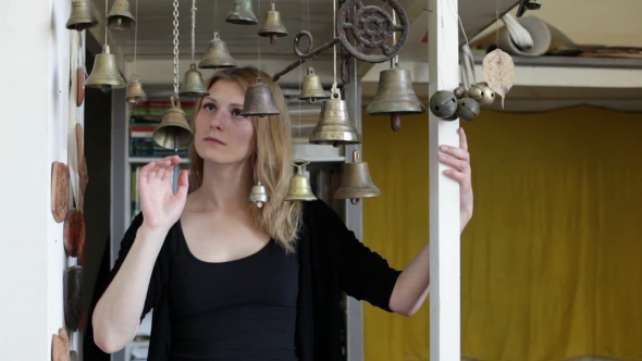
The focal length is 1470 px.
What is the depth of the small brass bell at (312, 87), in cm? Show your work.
Endpoints: (312, 66), (312, 103)
Real size: about 6.7 cm
Size in the image = 103 - 66 = 37 px
Depth = focal length * real size / size in the image = 1470 * 6.7 / 37 = 266.2 cm
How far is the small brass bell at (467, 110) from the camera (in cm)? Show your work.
Endpoints: (467, 96), (467, 121)
Real size: about 4.2 cm
Size in the image = 121 - 96 = 25 px
Depth = focal length * real size / size in the image = 1470 * 4.2 / 25 = 247.0 cm
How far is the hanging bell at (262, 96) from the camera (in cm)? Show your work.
Endpoints: (259, 77), (259, 116)
Real size: about 7.0 cm
Size in the image = 116 - 77 = 39 px
Depth = focal length * real size / size in the image = 1470 * 7.0 / 39 = 263.8 cm
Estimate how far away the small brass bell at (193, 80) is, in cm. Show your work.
Endpoints: (193, 63), (193, 96)
Real size: about 6.1 cm
Size in the image = 96 - 63 = 33 px
Depth = focal length * real size / size in the image = 1470 * 6.1 / 33 = 271.7 cm
